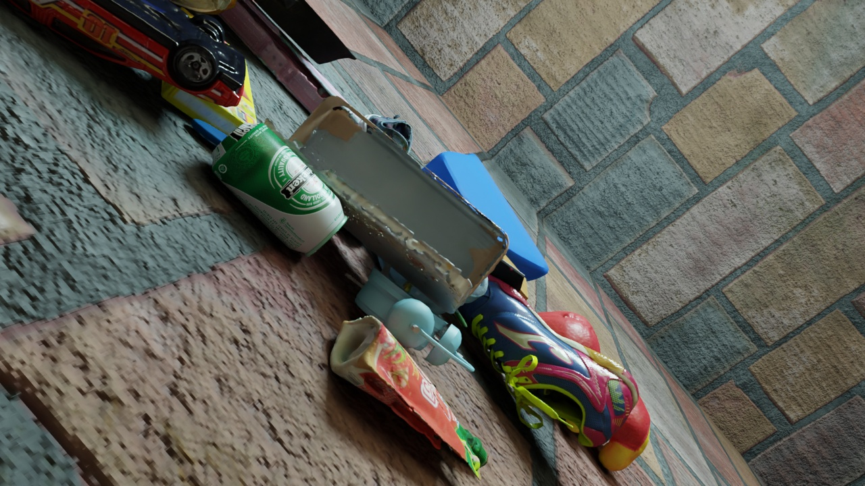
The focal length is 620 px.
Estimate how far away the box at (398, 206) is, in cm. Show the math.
Opposite edges: (304, 121), (482, 281)
True span ≈ 20.6 cm
Span in pixels = sqrt((482 - 304)^2 + (281 - 121)^2) = 239 px
Distance = focal length * true span / span in pixels = 620 * 20.6 / 239 = 53.4 cm
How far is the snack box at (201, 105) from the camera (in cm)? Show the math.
Opposite edges: (161, 95), (248, 71)
True span ≈ 7.9 cm
Span in pixels = sqrt((248 - 161)^2 + (95 - 71)^2) = 90 px
Distance = focal length * true span / span in pixels = 620 * 7.9 / 90 = 54.4 cm
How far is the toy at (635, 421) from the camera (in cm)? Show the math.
Opposite edges: (560, 311), (626, 468)
True span ≈ 21.5 cm
Span in pixels = sqrt((626 - 560)^2 + (468 - 311)^2) = 170 px
Distance = focal length * true span / span in pixels = 620 * 21.5 / 170 = 78.4 cm
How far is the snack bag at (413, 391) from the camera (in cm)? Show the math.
Opposite edges: (334, 340), (487, 454)
True span ≈ 13.4 cm
Span in pixels = sqrt((487 - 334)^2 + (454 - 340)^2) = 191 px
Distance = focal length * true span / span in pixels = 620 * 13.4 / 191 = 43.5 cm
